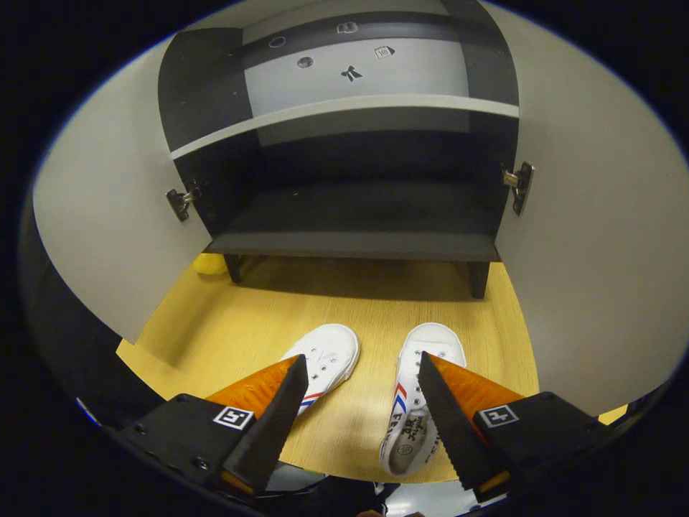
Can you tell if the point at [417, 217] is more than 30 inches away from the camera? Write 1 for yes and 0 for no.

0

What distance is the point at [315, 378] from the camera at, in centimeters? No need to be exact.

Maybe 24 centimeters.

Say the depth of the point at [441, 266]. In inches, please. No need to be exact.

15 inches from the camera.

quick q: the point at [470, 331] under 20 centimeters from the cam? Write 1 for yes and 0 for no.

0

